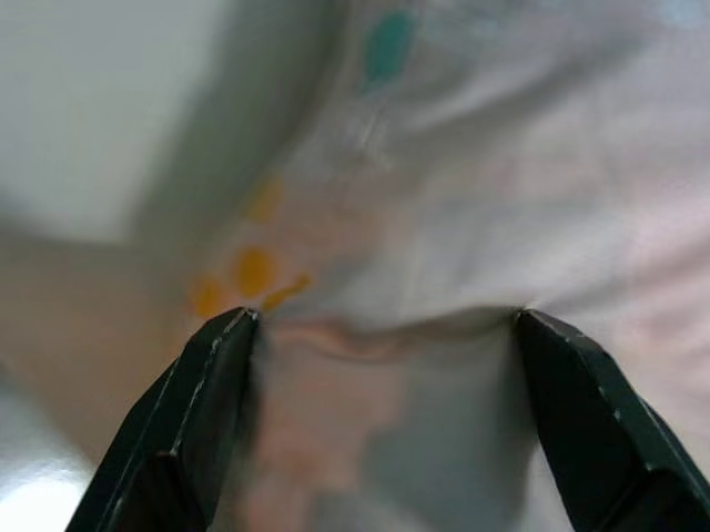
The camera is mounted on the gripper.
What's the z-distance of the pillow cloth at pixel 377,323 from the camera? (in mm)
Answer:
99 millimetres
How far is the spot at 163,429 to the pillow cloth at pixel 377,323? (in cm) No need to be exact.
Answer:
5 centimetres
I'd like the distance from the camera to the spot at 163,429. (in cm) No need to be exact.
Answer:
7 centimetres
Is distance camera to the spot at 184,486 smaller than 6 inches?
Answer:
yes
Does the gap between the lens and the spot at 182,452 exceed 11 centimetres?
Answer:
no
